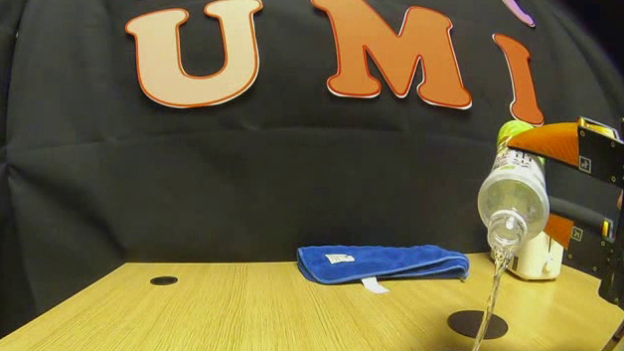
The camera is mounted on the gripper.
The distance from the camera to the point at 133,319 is 33.4cm.
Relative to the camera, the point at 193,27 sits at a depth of 62.5cm.
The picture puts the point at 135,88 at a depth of 59.9cm.
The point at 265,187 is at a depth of 67.1cm.
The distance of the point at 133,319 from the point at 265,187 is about 41.0cm.
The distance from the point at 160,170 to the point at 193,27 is 38.8cm.
